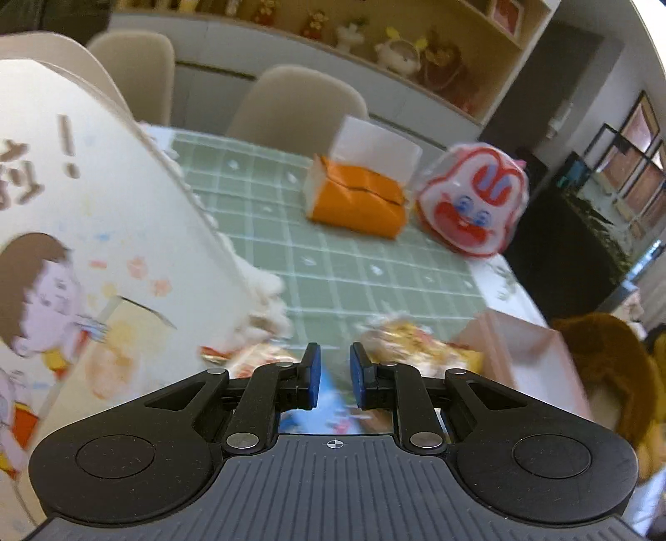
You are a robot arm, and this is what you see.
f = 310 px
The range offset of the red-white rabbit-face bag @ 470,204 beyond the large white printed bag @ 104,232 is 38.1 centimeters.
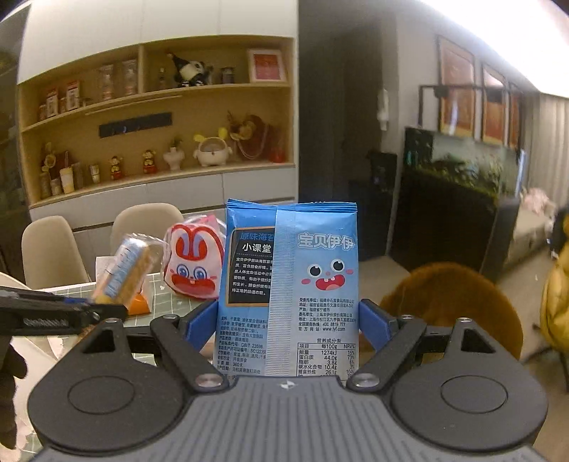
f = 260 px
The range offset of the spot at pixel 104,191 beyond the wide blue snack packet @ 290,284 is 104.8 centimeters.
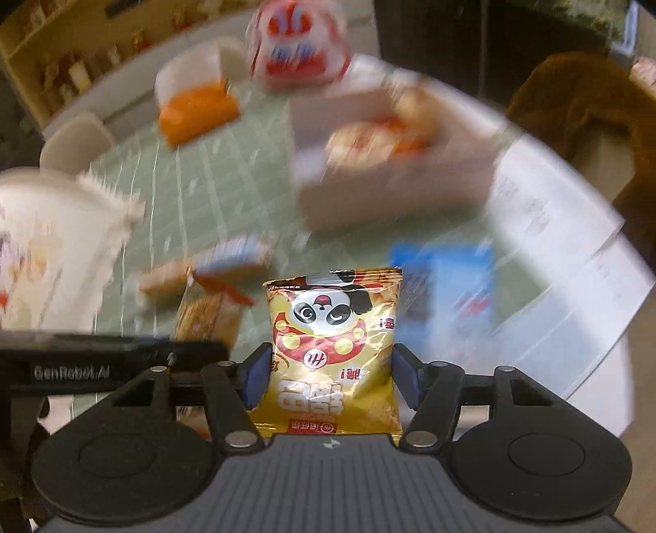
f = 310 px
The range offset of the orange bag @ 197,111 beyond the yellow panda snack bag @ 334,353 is 34.8 centimeters.
